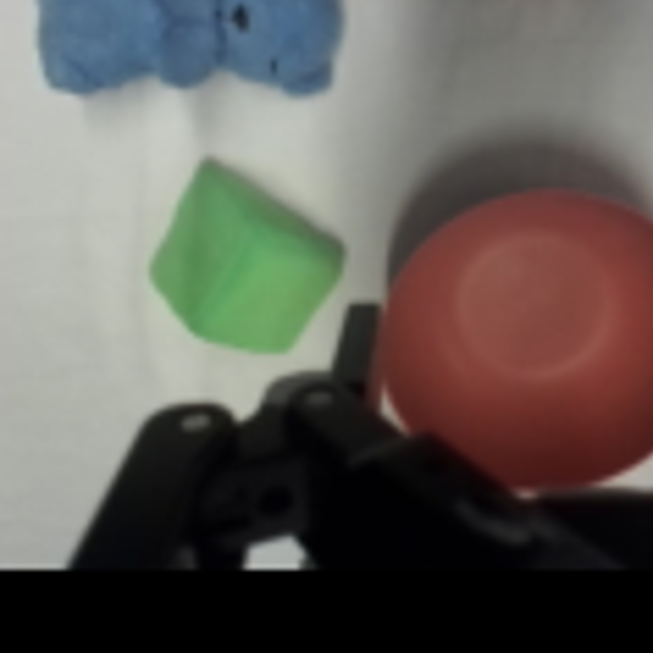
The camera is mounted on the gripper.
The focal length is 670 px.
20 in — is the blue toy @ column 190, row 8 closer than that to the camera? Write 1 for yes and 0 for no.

1

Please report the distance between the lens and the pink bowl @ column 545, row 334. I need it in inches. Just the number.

15.6

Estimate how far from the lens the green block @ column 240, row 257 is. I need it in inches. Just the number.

14.5

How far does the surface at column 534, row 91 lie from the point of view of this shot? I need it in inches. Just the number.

13.6

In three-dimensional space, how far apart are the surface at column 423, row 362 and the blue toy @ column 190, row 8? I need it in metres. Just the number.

0.225

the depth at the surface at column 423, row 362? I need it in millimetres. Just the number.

396

